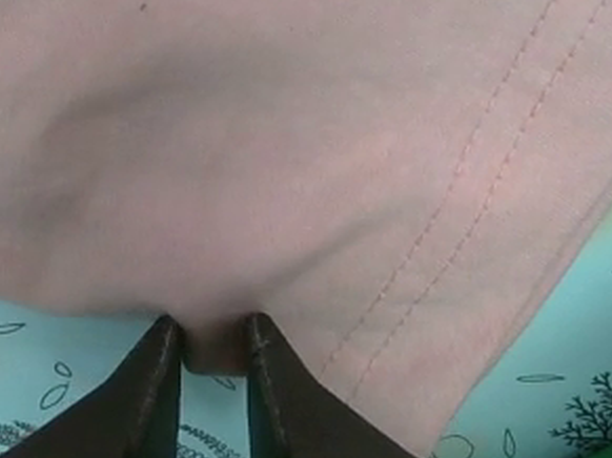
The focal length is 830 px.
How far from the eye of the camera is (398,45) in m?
0.128

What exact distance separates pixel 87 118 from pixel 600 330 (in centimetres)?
10.1

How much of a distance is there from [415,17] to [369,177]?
1.05 inches

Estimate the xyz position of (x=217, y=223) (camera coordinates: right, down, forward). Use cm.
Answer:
(-1.5, -0.1, 13.9)

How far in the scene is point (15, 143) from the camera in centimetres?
12.7

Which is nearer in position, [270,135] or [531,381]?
[270,135]

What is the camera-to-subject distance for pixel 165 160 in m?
0.133

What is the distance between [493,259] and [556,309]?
0.018m

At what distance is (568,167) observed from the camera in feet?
0.463

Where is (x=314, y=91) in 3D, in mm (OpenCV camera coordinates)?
(1, -22, 130)

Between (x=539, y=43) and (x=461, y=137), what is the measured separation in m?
0.018

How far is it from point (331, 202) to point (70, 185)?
1.70 inches

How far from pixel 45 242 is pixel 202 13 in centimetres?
4.7

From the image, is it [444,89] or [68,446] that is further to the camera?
[444,89]

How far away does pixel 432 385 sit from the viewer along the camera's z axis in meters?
0.159

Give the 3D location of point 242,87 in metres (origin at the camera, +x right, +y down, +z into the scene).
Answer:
(-0.010, -0.022, 0.129)

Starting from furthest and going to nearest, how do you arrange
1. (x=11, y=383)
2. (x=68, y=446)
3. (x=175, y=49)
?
(x=11, y=383)
(x=175, y=49)
(x=68, y=446)

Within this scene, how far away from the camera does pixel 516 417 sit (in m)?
0.167

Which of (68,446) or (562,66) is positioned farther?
(562,66)

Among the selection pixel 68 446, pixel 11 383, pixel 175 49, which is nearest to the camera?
pixel 68 446

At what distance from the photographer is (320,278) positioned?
14.6 cm

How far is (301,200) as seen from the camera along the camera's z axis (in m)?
0.139

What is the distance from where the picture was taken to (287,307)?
0.148 meters
